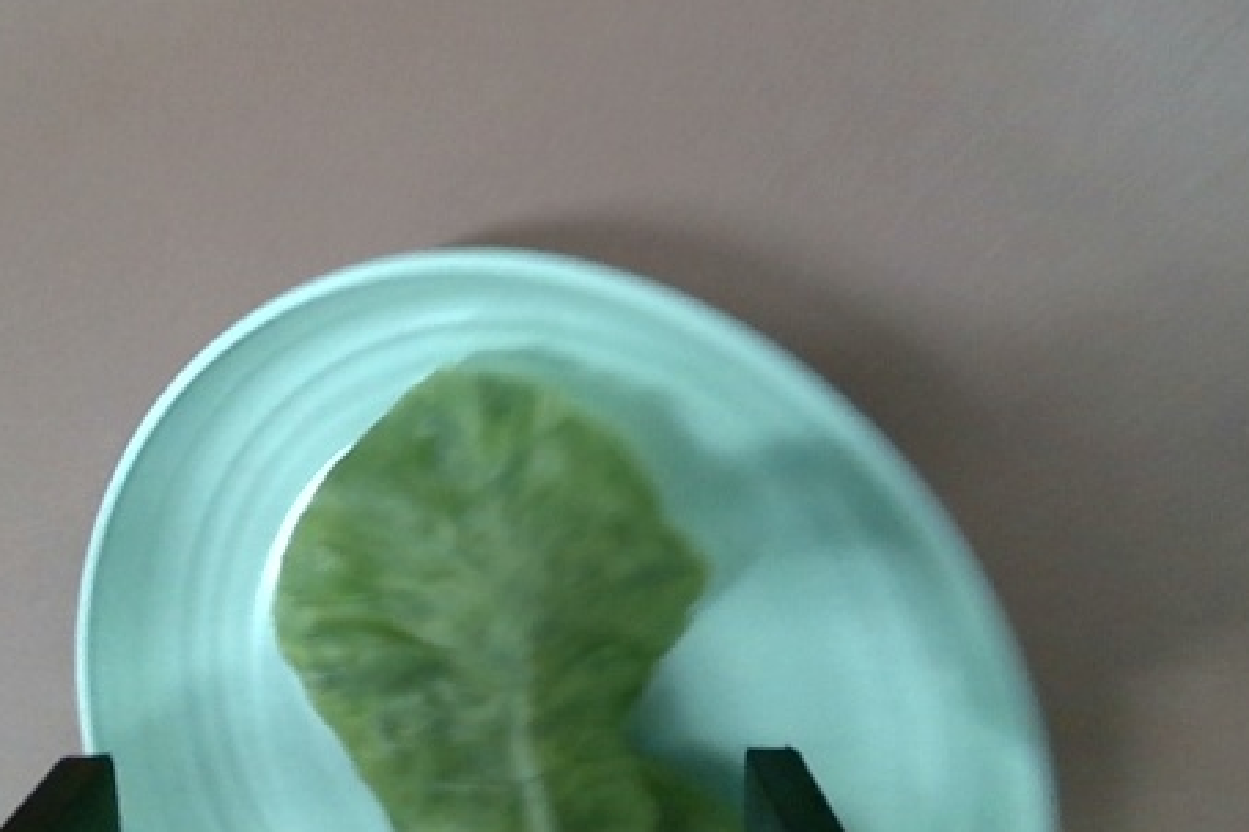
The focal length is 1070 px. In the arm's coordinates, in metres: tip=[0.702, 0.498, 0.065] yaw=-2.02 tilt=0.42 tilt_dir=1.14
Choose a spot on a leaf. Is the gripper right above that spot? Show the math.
Leaf: at (492, 643)
Going straight down, the gripper lands at: (534, 670)
Error right in the image ≈ -0.009 m
Error up in the image ≈ 0.003 m
Image right, in the arm's axes = (cos(yaw), sin(yaw)) = (cos(-2.02), sin(-2.02)) = (-0.434, -0.901)
Image up, in the arm's axes = (-sin(yaw), cos(yaw)) = (0.901, -0.434)
Move = error right * image right + error up * image up = -0.009 * (-0.434, -0.901) + 0.003 * (0.901, -0.434) = (0.007, 0.007) m
New position = tip + move = (0.702, 0.498) + (0.007, 0.007) = (0.709, 0.505) m
Distance to move = sqrt(0.007^2 + 0.007^2) = 0.010 m
Lined up (within 0.02 m)? 0.010 < 0.02, so yes
